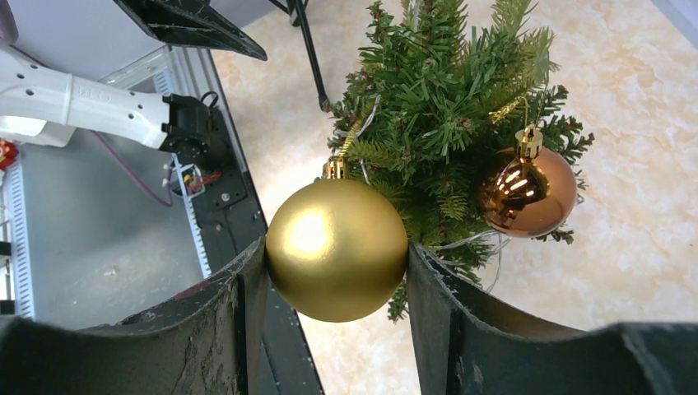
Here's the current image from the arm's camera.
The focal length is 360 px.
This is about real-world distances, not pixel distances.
[request] how far apart the spot at (246, 206) and the spot at (276, 198)
[reply] ~54 millimeters
[request] So how far away from us is the spot at (522, 114) in this picture?
[reply] ~168 millimeters
[request] How far from the spot at (522, 114) is the spot at (27, 32)?
[reply] ~841 millimeters
[request] How far is the spot at (197, 85) away from the spot at (307, 258)?
[reply] ~700 millimeters
[request] Tell me the distance between the camera and the spot at (276, 198).
[reply] ~605 millimeters
[request] What depth would a depth sensor at the camera report for the spot at (197, 85)?
[reply] ~709 millimeters
[request] How far off is the spot at (246, 206) from whoever took this picture?
[reply] ~607 millimeters
[request] Depth to the spot at (27, 32), please.
[reply] ~628 millimeters
